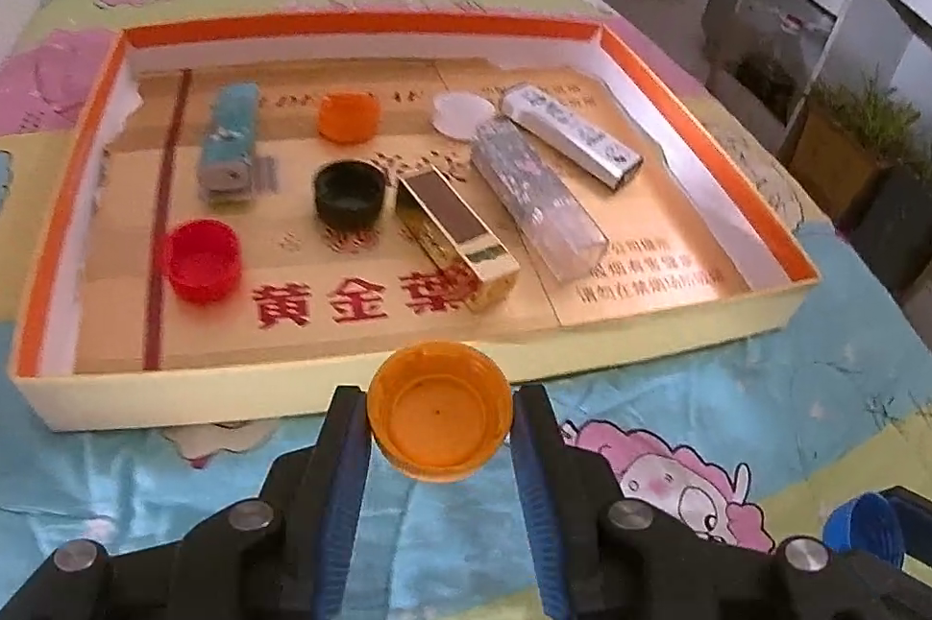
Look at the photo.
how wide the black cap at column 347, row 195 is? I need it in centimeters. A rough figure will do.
3 centimeters.

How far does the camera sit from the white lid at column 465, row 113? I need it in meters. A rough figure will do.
0.29 meters.

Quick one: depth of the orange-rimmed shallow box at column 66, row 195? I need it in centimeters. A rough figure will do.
20 centimeters.

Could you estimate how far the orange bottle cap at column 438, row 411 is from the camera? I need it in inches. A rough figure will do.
5 inches.

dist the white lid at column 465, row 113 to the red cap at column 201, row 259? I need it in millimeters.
145 millimeters.

